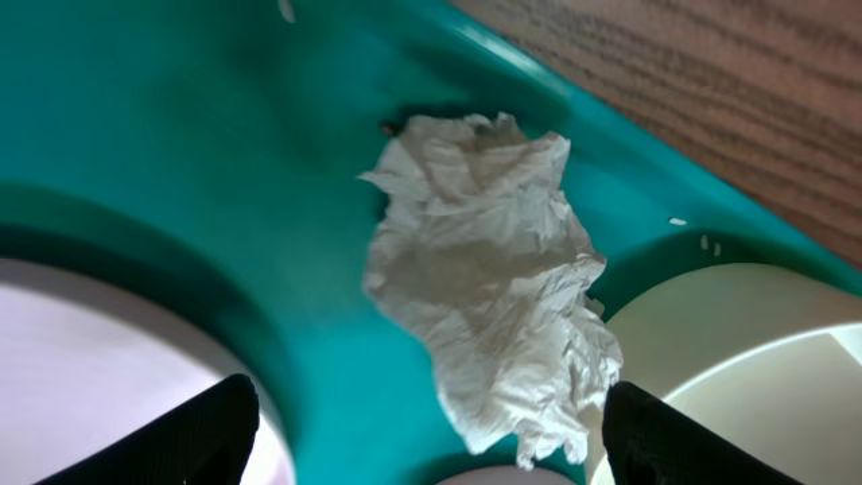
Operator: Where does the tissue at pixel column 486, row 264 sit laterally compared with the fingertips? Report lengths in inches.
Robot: 0.6 inches right.
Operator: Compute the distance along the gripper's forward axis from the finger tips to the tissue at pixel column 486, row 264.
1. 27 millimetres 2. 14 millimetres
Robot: 1
